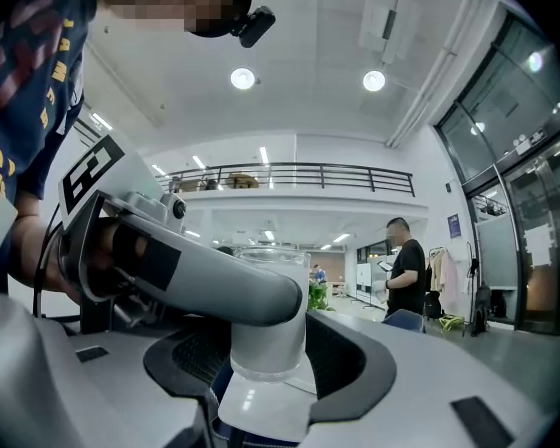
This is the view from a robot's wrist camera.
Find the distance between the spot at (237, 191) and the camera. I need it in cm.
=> 320.4
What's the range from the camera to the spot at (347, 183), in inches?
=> 140.1
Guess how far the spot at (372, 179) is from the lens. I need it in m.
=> 3.552
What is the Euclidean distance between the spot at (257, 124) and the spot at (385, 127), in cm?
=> 400.8
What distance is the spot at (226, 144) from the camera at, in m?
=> 5.230
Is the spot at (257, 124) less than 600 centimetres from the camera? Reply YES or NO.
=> YES
